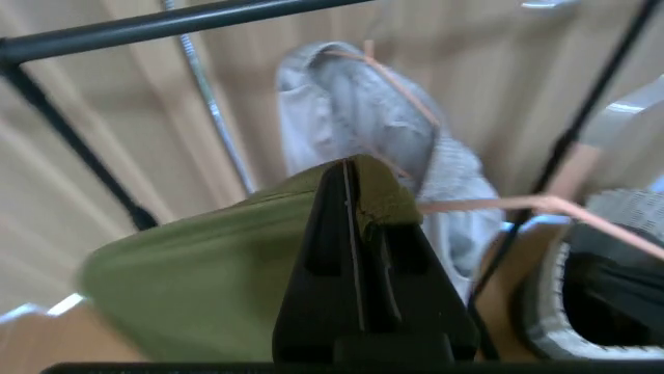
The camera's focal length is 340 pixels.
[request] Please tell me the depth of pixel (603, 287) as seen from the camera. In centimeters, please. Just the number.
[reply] 108.7
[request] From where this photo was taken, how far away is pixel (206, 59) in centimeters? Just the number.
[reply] 63.0
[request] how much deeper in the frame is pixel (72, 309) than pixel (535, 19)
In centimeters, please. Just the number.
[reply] 68.3
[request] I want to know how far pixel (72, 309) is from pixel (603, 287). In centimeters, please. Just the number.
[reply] 195.6
